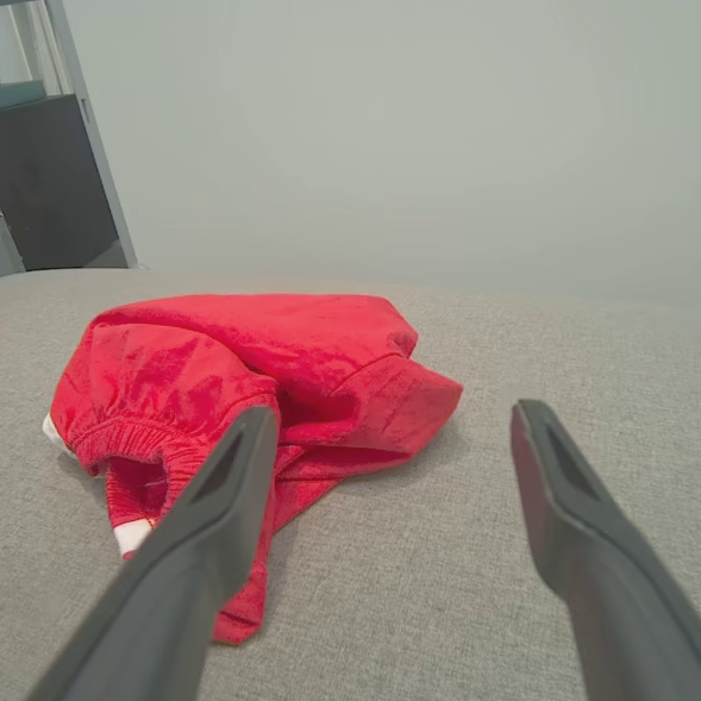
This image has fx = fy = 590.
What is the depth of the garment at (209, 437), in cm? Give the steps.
Actual size ≈ 14.8 cm
Endpoints: (116, 540), (339, 294)
Size in pixels = sqrt((339 - 116)^2 + (540 - 294)^2) = 332 px
Distance from the camera = focal length * actual size / size in pixels = 590 * 14.8 / 332 = 26.3 cm
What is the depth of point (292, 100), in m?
0.738
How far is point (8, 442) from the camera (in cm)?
32.3
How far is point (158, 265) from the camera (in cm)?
95.2
